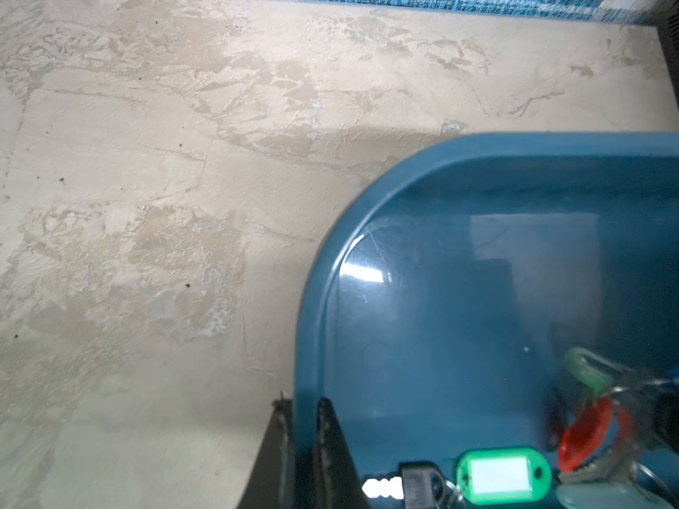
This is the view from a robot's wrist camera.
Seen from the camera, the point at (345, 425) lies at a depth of 14 cm.
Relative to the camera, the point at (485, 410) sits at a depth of 15 cm.
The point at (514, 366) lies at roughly 15 cm from the camera.
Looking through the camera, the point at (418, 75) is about 27 cm away.
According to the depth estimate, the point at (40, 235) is 17 cm from the camera.
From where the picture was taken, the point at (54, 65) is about 21 cm away.
